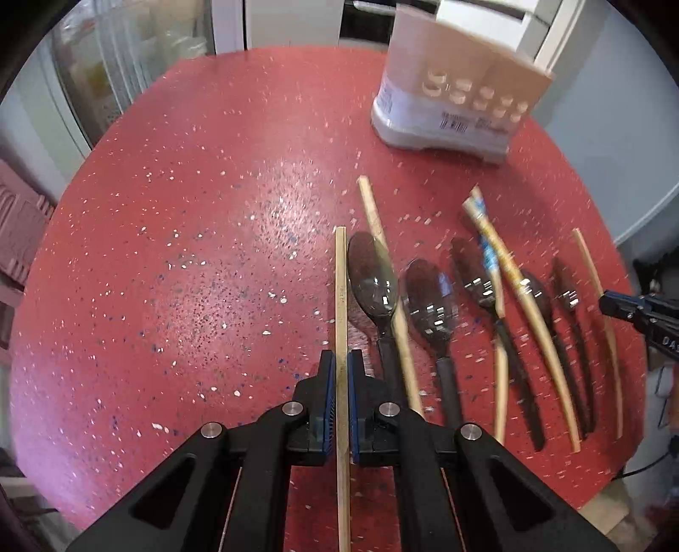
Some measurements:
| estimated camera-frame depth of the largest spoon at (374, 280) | 14 cm |
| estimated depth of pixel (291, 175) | 19 cm |
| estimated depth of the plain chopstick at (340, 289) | 14 cm |
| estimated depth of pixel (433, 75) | 14 cm |
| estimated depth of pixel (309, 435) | 7 cm |
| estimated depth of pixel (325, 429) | 7 cm |
